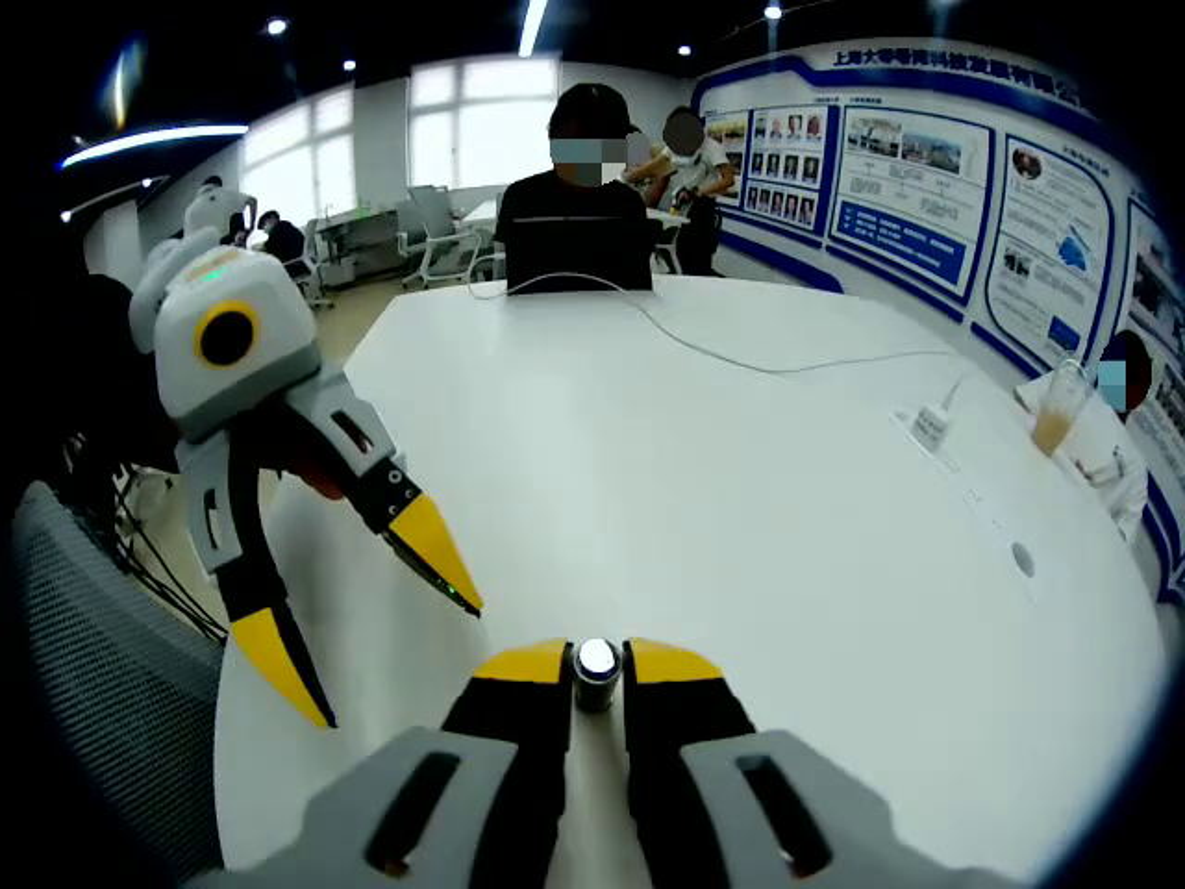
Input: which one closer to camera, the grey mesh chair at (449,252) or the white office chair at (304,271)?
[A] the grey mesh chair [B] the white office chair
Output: A
